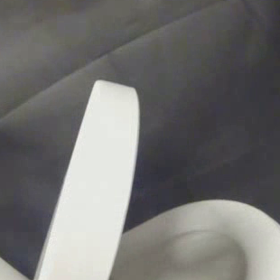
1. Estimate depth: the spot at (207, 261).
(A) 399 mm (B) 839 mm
(A)
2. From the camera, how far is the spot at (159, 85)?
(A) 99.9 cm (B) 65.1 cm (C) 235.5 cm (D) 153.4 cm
(B)
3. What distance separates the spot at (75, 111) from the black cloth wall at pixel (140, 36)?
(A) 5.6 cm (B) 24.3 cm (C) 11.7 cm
(B)
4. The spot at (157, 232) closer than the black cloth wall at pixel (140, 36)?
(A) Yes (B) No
(A)
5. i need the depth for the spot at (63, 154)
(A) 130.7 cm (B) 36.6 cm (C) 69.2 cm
(C)
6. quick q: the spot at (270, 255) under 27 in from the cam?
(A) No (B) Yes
(B)
